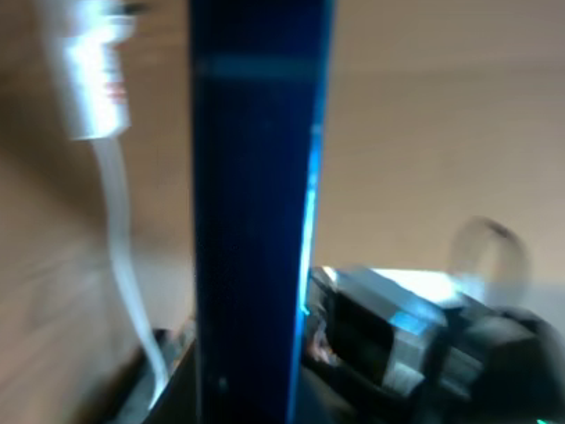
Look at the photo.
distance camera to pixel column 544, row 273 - 88.5 centimetres.
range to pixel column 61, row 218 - 46.5 centimetres.
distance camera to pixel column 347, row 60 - 82.4 centimetres.
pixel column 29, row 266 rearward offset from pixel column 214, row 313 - 36.1 centimetres.
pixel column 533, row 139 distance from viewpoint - 79.2 centimetres.
